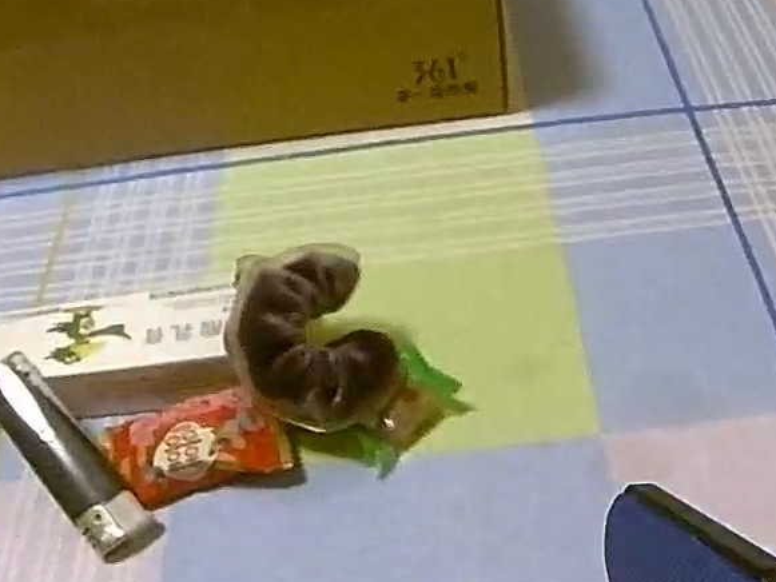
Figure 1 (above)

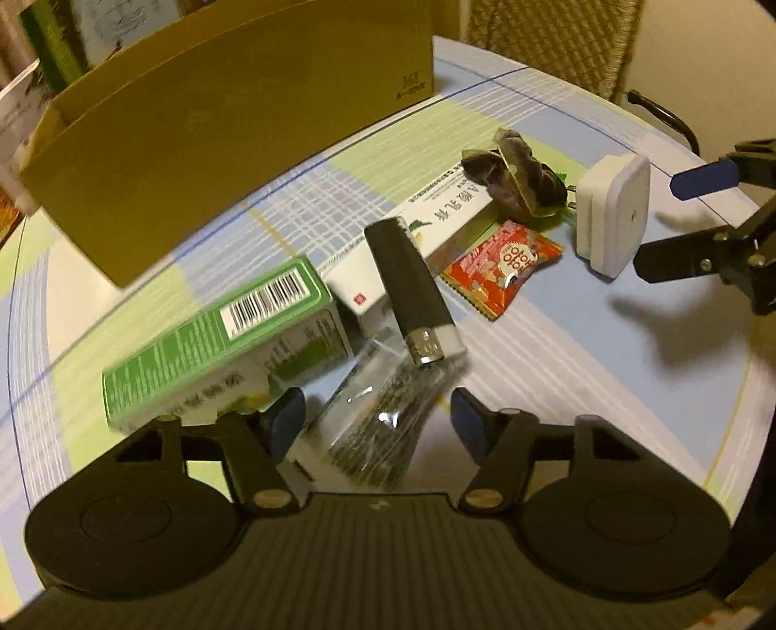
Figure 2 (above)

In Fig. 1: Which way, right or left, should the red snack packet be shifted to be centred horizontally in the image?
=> Right
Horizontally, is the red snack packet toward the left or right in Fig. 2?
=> Right
